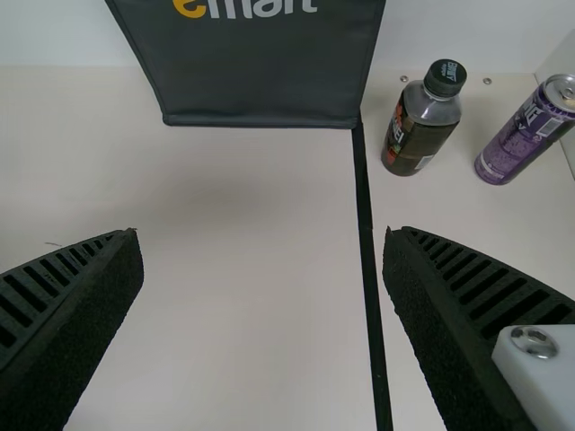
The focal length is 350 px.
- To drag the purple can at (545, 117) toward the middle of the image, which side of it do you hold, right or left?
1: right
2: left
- 2
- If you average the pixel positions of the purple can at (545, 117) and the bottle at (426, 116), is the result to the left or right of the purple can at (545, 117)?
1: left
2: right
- 1
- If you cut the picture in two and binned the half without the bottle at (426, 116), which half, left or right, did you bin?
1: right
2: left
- 2
